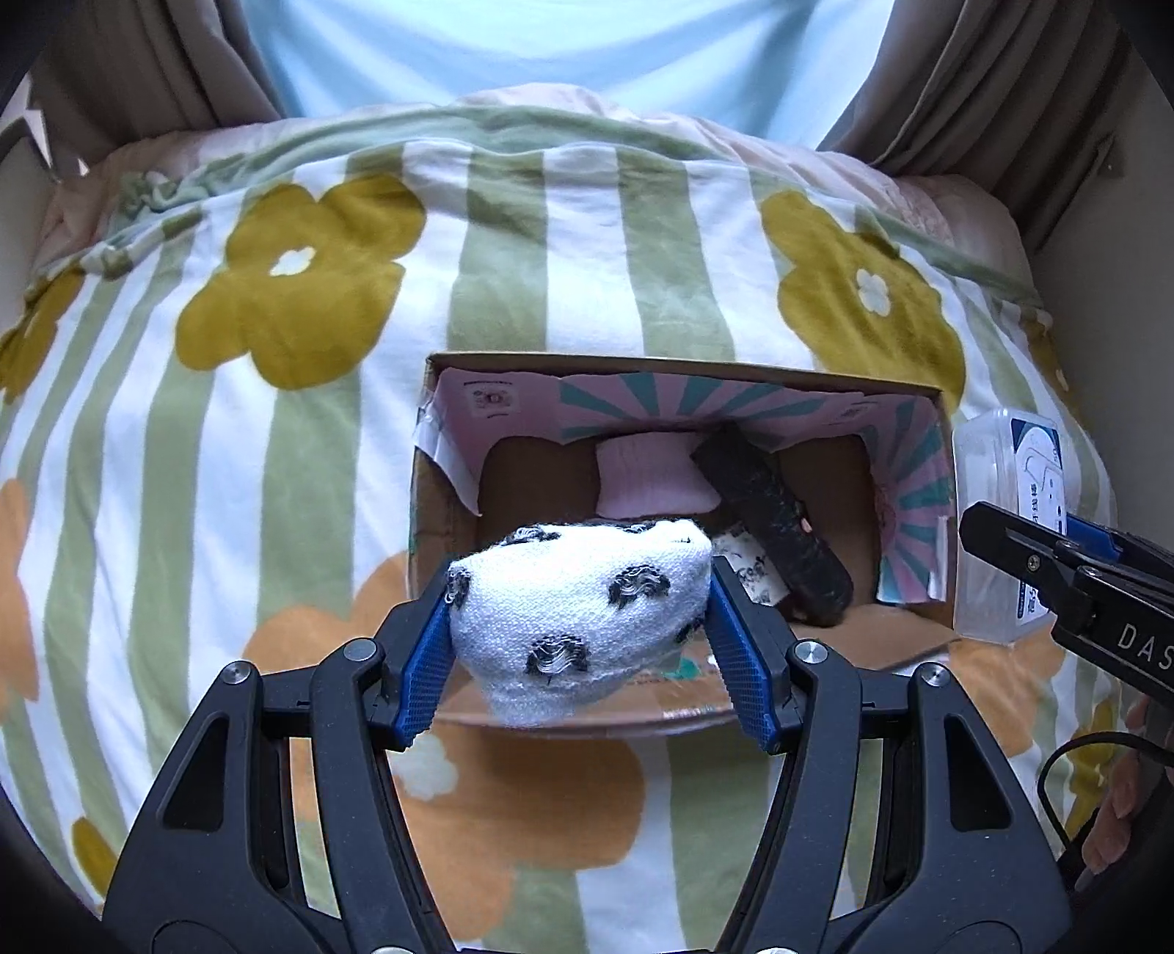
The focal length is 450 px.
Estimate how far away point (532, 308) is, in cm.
33.1
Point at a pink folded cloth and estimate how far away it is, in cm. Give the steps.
Position in the image: (650, 478)
Edges: (600, 477), (699, 472)
Span in the image = √((699 − 600)² + (477 − 472)²) = 99 px
True span ≈ 6.2 cm
Depth = focal length × true span / span in the image = 450 × 6.2 / 99 = 28.2 cm
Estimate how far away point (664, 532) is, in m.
0.108
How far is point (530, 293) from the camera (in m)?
0.337
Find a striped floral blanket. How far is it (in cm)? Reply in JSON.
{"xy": [221, 441], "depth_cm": 26.8}
